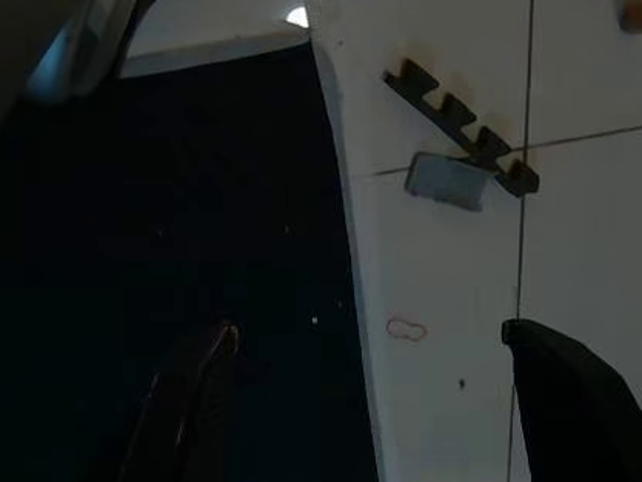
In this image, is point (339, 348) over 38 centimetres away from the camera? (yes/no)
yes

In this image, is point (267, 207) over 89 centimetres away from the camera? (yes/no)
no

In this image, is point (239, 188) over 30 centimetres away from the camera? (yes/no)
yes

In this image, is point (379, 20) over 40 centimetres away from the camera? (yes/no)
yes

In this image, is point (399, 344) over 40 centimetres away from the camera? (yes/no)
yes

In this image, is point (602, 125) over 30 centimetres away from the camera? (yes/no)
yes

